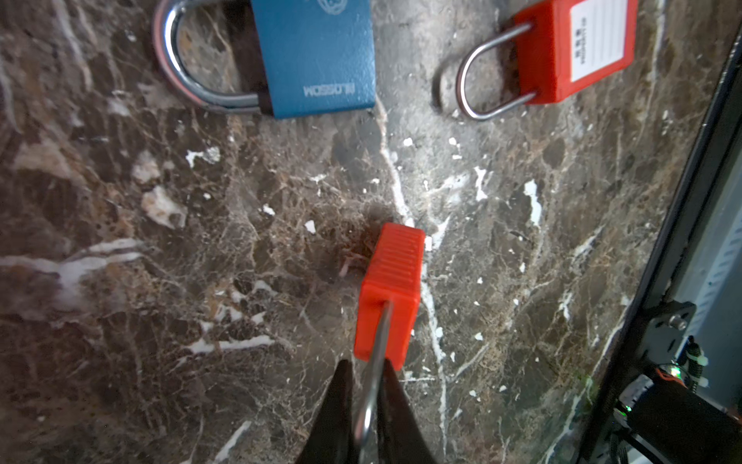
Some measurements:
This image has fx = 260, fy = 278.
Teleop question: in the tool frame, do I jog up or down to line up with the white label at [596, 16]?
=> up
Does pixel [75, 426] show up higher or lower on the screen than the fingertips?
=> lower
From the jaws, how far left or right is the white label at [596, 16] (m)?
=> 0.101 right
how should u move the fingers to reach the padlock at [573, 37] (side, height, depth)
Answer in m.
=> 0.091 right, then 0.104 up, then 0.068 forward
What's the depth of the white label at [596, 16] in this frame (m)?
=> 0.110
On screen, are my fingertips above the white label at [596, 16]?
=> no
